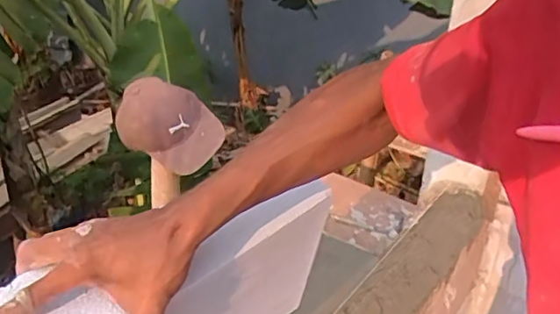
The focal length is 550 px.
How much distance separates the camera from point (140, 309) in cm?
41.9

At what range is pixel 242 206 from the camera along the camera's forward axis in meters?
0.466

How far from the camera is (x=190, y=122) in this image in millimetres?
1232

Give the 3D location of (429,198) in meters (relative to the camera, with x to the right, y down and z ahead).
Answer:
(0.430, 0.120, 1.580)

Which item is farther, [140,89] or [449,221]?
[449,221]

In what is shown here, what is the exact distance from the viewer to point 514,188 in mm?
359

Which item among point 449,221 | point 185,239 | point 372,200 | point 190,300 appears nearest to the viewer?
point 185,239

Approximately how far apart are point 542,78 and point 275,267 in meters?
0.376

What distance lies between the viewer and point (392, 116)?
0.486m

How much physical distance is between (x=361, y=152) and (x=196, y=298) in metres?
0.200

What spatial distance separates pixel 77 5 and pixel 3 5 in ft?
1.376

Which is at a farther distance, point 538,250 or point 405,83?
point 405,83

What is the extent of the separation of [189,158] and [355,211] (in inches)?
22.06

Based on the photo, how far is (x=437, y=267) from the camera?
1.260 metres

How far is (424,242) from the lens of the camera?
1.307m

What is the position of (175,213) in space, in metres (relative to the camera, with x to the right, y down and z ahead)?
(-0.084, 0.045, 0.441)

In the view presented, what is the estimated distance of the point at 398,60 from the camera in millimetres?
478

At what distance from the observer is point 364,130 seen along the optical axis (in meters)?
0.498

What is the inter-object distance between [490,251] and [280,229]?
4.359ft

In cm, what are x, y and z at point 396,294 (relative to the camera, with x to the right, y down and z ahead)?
(24.2, 28.6, 114.5)

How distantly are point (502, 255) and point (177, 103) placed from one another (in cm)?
111.2

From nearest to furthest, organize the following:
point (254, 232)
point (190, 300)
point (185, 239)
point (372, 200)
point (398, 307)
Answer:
point (185, 239) < point (190, 300) < point (254, 232) < point (398, 307) < point (372, 200)

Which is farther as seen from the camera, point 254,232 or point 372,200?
point 372,200
